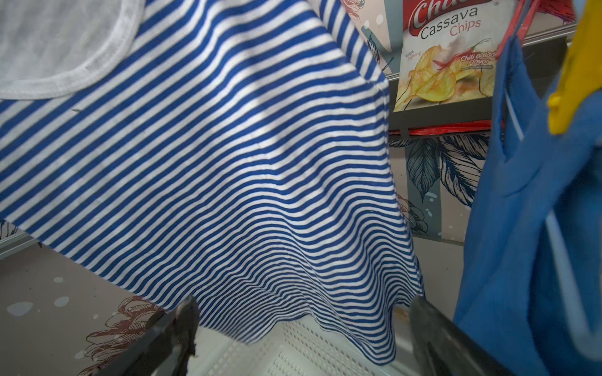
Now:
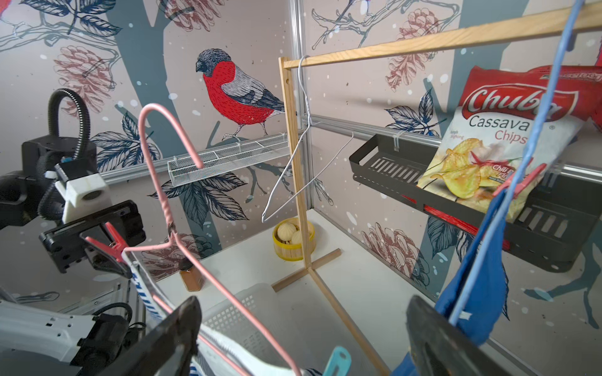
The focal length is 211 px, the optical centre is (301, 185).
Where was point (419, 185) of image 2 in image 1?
[399, 110]
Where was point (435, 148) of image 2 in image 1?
[395, 82]
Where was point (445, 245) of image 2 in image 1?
[429, 182]
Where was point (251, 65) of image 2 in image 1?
hidden
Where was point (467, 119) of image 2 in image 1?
[417, 36]
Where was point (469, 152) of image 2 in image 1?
[431, 62]
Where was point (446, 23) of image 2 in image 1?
out of view
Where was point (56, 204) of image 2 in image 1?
out of view
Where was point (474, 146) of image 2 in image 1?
[434, 53]
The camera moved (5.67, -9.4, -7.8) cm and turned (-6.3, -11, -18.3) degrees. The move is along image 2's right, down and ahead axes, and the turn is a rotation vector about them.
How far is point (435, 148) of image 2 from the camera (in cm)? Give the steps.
Same point in image 1: (395, 82)
Lens distortion: small, but non-square pixels can throw off triangulation
Depth: about 46.5 cm
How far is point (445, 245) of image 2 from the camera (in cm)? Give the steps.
Same point in image 1: (429, 182)
Lens distortion: small
Without the rotation = (429, 182) rotated by (6.3, 11, 18.3) degrees = (489, 210)
Shift in x = 489 - 445 = 44 px
Pixels from centre = 489 - 301 = 188 px
Depth = (focal length * move right - pixels from centre * move ahead) / shift = (211 * 5.67 - 188 * (-7.8)) / 44 = (1196.37 - (-1466.4)) / 44 = 2662.77 / 44 = 60.5 cm
